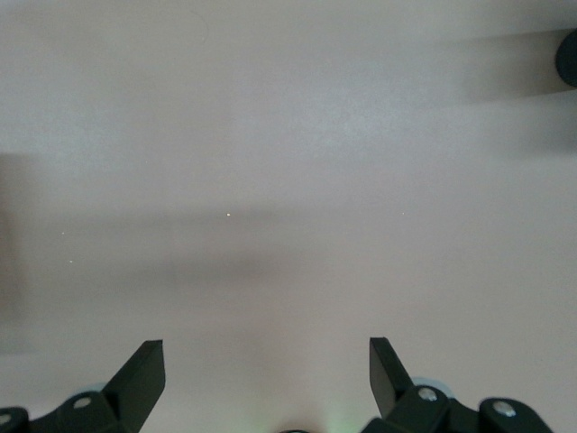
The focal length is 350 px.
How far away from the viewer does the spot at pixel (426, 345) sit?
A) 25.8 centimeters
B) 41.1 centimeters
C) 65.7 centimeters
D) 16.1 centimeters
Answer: C
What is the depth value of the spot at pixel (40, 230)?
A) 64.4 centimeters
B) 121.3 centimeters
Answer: A
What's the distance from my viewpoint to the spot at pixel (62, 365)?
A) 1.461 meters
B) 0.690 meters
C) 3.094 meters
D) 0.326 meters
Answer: B
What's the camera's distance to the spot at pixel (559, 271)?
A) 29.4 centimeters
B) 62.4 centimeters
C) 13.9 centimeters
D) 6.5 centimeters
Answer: B
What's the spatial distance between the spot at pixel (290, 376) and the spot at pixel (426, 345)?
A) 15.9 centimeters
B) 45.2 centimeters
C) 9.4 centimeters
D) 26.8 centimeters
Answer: D
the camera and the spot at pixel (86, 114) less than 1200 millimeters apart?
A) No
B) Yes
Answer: B
